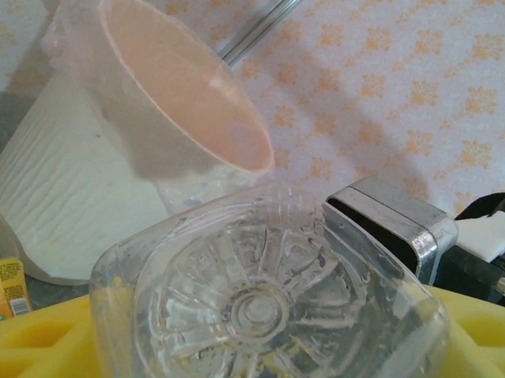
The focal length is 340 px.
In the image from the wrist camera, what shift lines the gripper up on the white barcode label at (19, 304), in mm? Translate 239 mm to the left and 195 mm down.
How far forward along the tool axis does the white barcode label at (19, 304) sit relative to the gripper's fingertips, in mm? 172 mm.
